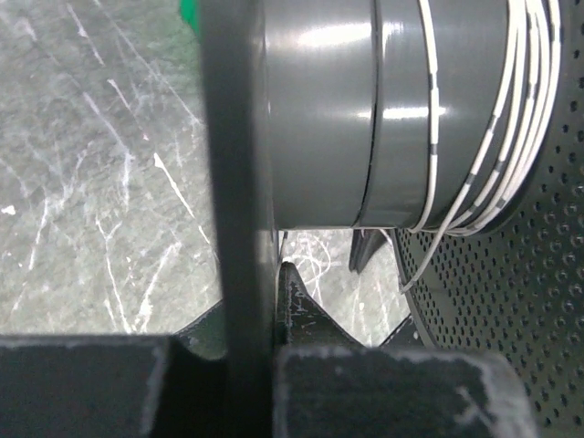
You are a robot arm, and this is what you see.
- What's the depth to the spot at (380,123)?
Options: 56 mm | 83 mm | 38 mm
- 83 mm
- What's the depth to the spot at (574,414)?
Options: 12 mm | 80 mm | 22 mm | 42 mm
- 80 mm
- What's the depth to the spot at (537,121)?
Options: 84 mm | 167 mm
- 84 mm
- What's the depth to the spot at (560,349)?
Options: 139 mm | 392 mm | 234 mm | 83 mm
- 83 mm
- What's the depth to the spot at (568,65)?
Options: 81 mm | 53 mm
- 81 mm
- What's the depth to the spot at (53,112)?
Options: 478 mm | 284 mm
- 478 mm
